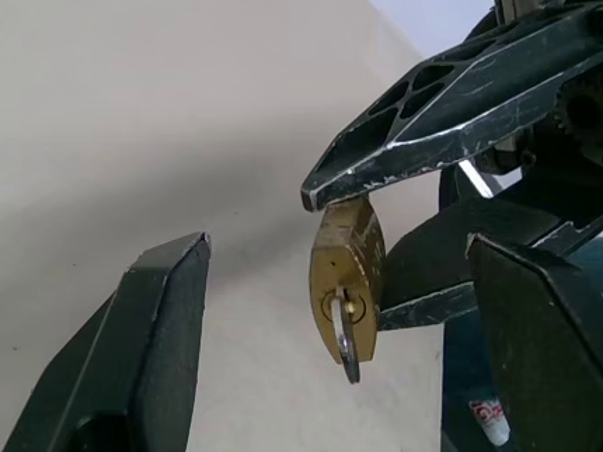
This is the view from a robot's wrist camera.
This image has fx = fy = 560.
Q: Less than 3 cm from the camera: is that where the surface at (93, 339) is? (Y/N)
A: N
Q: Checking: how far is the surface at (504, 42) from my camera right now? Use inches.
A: 4.1 in
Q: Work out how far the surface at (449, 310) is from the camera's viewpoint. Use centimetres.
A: 12.4 cm
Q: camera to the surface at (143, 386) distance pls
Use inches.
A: 2.5 in
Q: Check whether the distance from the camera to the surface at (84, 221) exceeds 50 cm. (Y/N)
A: N
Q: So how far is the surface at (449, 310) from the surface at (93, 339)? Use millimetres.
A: 81 mm
